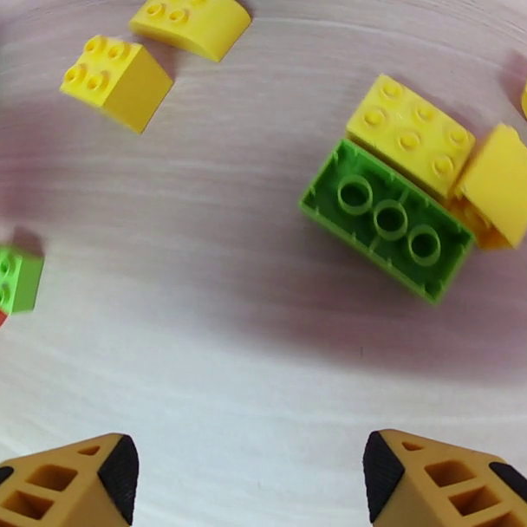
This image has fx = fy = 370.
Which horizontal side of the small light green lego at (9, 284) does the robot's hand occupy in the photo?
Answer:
right
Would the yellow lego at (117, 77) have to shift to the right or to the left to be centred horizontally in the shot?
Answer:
right
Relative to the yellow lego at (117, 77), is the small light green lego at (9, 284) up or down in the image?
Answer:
down
